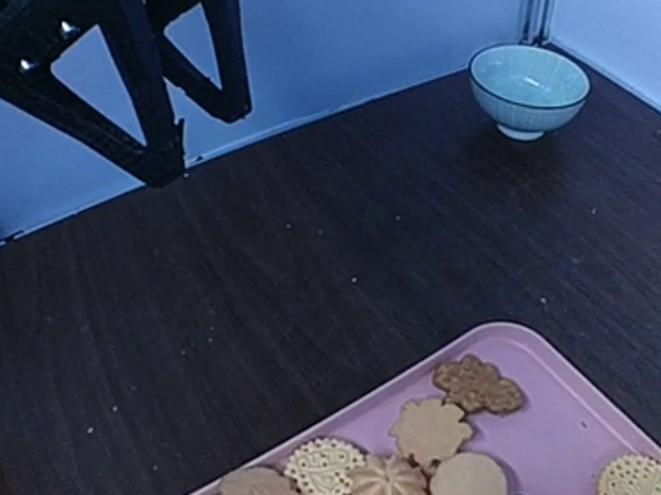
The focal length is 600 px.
What is the true 3D distance from point [404, 29] to point [314, 279]? Use cm.
33.1cm
How far into the scene is point [635, 210], counting from the camera? Use cm.
46.1cm
How big is the depth gap between point [489, 27] and point [560, 204]? Use cm.
20.2cm
need distance point [511, 160] to point [489, 27]
Use cm.
25.0cm
Please tell me whether point [314, 279] or point [41, 94] is farther from the camera.
point [314, 279]
Work out how far point [511, 160] is from the camera's viewpoint. Use cm.
51.2cm
